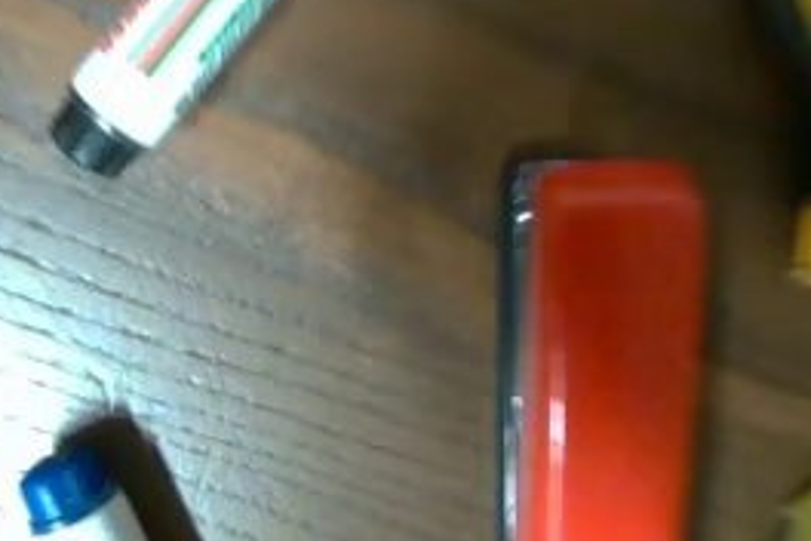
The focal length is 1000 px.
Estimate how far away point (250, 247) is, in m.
0.160
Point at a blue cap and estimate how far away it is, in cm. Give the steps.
Position in the image: (69, 487)
Endpoints: (26, 500), (109, 476)
Span in the image = sqrt((109 - 26)**2 + (500 - 476)**2) = 86 px
Real span ~ 1.3 cm
Distance from the camera = focal length * real span / span in the image = 1000 * 1.3 / 86 = 15.1 cm
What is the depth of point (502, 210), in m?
0.159
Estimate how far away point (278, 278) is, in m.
0.161
